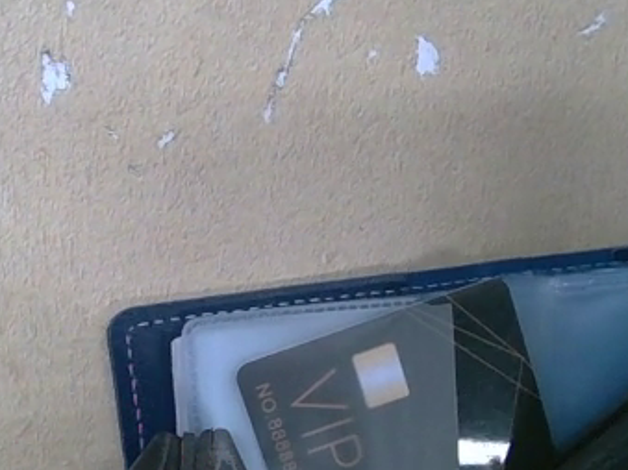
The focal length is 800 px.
Distance of the surface at 427,15 from the lens? (Unit: inches) Number only. 6
The surface at 523,463 is how far from the camera? (Unit: inches) Number only. 6
Please report the distance between the lens and the surface at 367,228. (Unit: inches) Number only. 6
